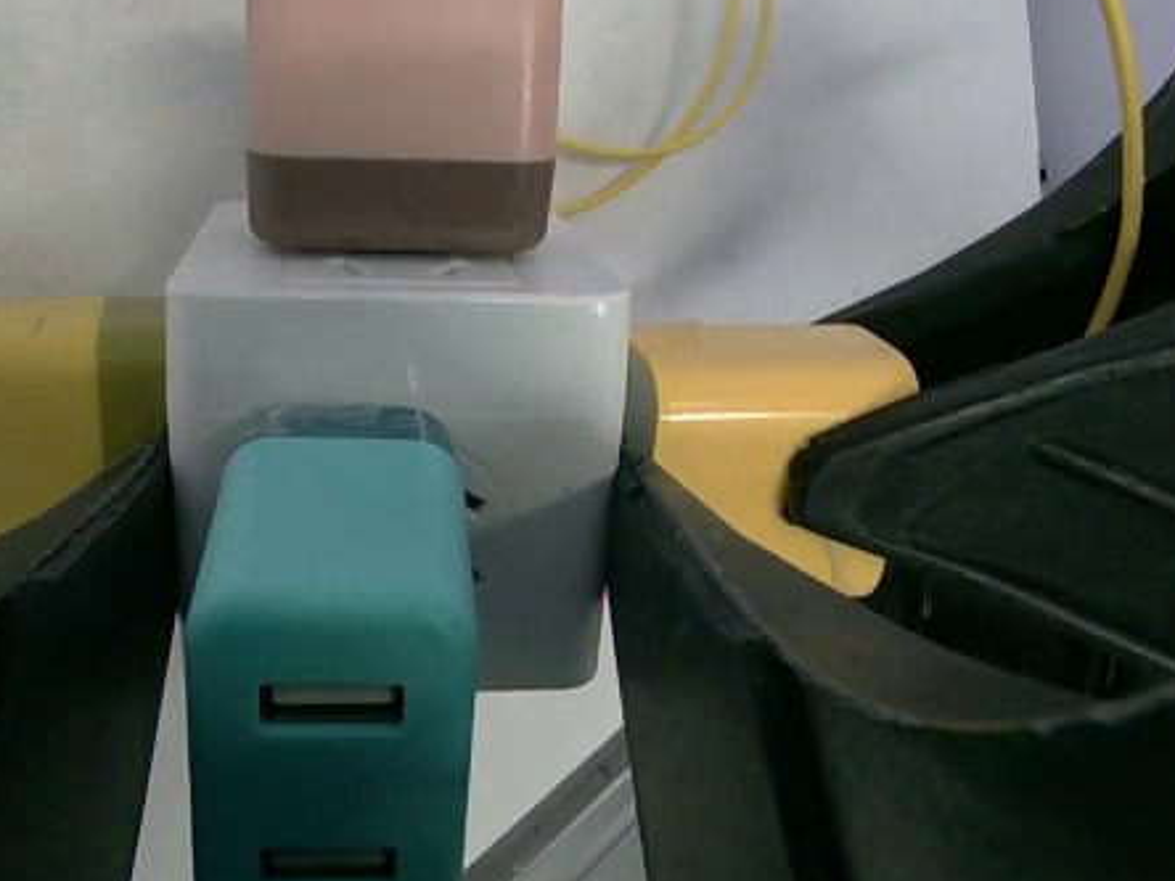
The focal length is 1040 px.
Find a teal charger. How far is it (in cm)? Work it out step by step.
Location: (332, 699)
Opposite edges: (186, 675), (475, 675)
Size in pixels = 475 - 186 = 289 px
True size: about 2.5 cm
Distance from the camera = focal length * true size / size in pixels = 1040 * 2.5 / 289 = 9.0 cm
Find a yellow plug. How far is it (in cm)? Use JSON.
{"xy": [1, 419], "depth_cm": 14.0}
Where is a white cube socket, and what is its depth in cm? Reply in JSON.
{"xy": [398, 392], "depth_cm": 12.9}
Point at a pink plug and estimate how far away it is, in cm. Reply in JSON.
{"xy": [403, 62], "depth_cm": 13.1}
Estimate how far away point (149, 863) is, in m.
0.202
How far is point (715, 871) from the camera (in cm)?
9.1
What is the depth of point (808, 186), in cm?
36.9
